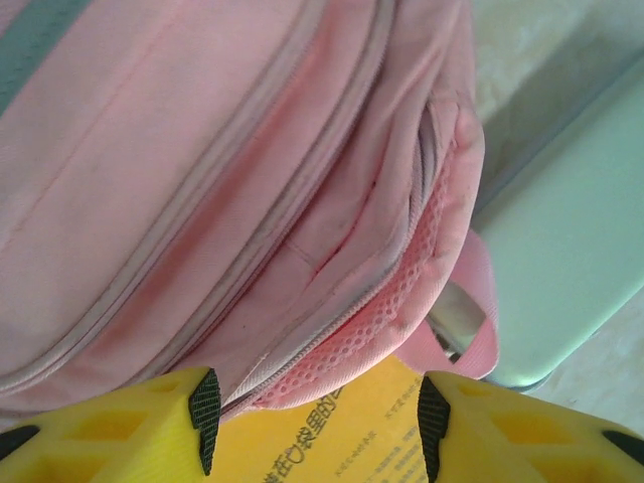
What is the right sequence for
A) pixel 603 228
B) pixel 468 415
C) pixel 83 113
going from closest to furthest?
pixel 468 415 → pixel 83 113 → pixel 603 228

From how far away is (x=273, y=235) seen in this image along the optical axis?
0.469 feet

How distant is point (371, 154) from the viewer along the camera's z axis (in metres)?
0.14

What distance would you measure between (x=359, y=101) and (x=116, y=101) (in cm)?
7.9

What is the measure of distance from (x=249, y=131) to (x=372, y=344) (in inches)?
3.31

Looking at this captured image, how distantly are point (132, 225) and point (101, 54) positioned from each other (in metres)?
0.05

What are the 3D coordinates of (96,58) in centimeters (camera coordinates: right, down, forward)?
(-6.3, -5.4, 11.3)

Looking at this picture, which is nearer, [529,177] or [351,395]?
[529,177]

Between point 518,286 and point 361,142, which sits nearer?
point 361,142

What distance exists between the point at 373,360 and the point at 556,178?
0.11 meters

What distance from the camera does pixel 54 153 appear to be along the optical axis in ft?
0.38

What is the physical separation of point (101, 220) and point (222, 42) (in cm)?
6.8

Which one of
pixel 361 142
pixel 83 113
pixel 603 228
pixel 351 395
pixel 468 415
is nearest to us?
pixel 468 415

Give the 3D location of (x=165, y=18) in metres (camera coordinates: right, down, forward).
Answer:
(-0.045, -0.068, 0.117)

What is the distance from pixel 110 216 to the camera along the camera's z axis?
125mm

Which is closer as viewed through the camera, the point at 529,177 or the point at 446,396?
the point at 446,396

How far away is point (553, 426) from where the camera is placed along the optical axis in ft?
0.21

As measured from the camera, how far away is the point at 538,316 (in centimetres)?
17.0

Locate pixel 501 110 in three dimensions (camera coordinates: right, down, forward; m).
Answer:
(0.097, -0.070, 0.204)

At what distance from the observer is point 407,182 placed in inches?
4.81

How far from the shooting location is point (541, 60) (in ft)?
0.66

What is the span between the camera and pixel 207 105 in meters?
0.12

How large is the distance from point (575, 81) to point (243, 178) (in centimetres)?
18.3
